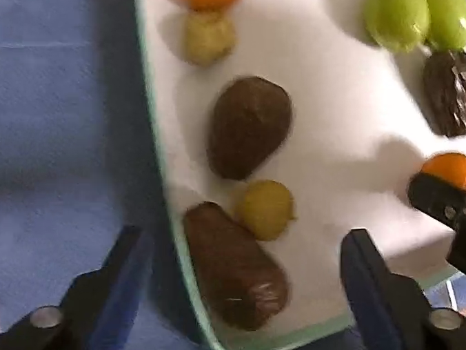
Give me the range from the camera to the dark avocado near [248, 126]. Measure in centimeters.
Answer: About 16.4 cm.
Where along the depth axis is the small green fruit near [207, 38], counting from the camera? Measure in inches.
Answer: About 7.0 in.
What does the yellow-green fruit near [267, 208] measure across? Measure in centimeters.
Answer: About 2.3 cm.
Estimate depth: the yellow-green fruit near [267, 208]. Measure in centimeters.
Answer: About 16.4 cm.
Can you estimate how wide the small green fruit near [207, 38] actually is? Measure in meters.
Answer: About 0.024 m.
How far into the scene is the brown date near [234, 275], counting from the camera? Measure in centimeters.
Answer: About 14.6 cm.
